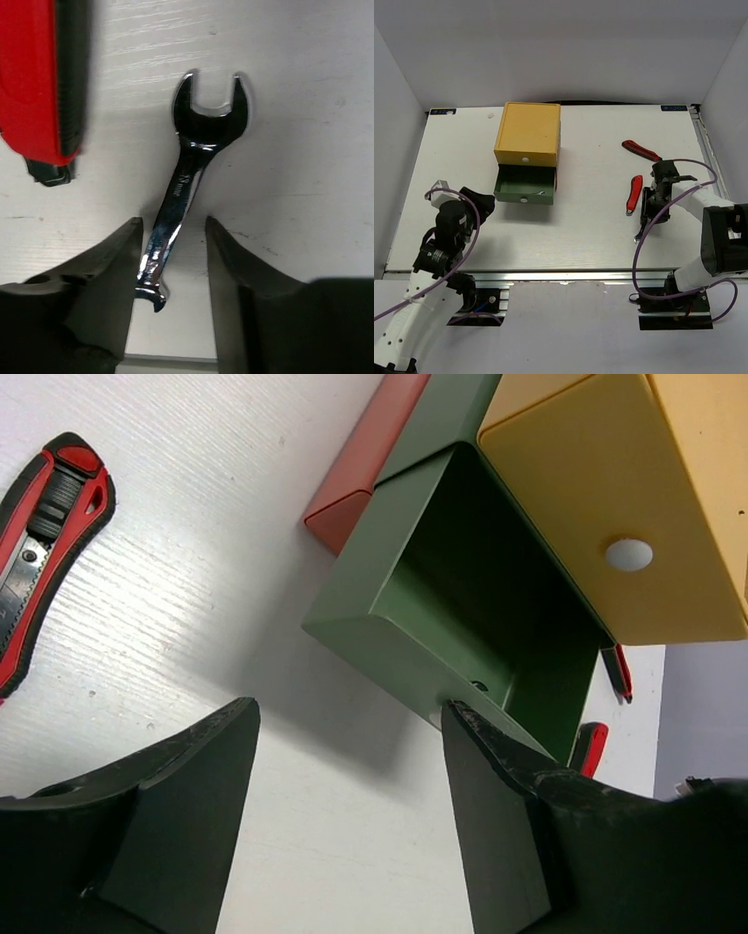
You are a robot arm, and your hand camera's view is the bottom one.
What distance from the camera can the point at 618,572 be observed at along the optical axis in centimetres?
25.2

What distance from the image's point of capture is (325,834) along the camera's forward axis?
1.066ft

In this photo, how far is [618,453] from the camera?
196 mm

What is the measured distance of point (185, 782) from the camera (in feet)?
0.299

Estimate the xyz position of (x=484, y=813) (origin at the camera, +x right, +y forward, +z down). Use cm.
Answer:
(2.5, 9.7, 3.3)

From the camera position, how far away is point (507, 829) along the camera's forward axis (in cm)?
8.1

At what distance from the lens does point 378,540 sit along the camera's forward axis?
21.7 cm

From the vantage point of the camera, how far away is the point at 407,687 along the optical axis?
23.6 centimetres

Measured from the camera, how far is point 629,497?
0.695ft

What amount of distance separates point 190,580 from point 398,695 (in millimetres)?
141

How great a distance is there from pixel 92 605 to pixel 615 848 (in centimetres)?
26.0

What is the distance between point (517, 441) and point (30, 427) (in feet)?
0.778

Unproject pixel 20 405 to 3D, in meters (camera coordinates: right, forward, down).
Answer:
(-0.170, 0.224, -0.125)

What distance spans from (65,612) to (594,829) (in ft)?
0.842

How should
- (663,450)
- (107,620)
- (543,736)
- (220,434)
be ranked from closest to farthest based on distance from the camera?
(663,450)
(107,620)
(220,434)
(543,736)

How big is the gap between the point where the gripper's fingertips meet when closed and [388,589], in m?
0.138

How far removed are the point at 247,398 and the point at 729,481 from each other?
0.293 meters

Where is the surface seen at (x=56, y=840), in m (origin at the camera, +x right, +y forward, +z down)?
(-0.037, 0.054, 0.022)

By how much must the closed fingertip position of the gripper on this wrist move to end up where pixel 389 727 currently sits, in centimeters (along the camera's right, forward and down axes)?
(2.5, 22.1, 3.8)

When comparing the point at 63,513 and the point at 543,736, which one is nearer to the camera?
the point at 63,513

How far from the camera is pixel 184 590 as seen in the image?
270 mm

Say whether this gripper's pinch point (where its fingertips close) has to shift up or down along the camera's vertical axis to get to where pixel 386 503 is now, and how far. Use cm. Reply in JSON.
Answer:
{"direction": "up", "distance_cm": 9.7}

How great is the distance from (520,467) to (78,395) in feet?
0.762

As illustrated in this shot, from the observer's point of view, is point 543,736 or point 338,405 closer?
point 543,736

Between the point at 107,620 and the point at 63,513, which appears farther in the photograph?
the point at 107,620

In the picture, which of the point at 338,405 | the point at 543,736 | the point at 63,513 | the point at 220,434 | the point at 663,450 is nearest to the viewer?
the point at 663,450

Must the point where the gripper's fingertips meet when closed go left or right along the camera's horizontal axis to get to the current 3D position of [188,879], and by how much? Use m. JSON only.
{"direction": "left", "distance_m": 0.031}
